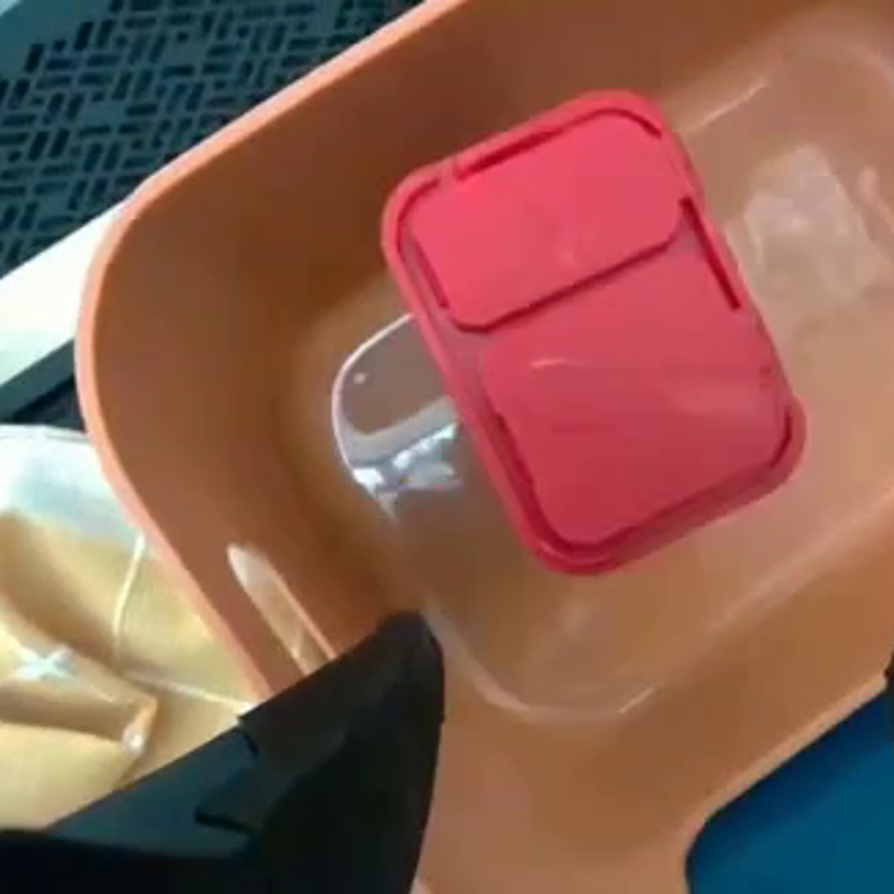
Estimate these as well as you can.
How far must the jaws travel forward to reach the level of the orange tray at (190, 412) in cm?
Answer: 3.5 cm
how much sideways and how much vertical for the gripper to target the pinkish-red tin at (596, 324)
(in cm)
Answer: 0.8 cm to the left, 3.6 cm up
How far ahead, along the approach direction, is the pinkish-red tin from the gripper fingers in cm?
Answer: 2.9 cm
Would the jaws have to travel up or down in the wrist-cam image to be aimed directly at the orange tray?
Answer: up
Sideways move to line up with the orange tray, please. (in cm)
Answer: 7.0 cm to the left
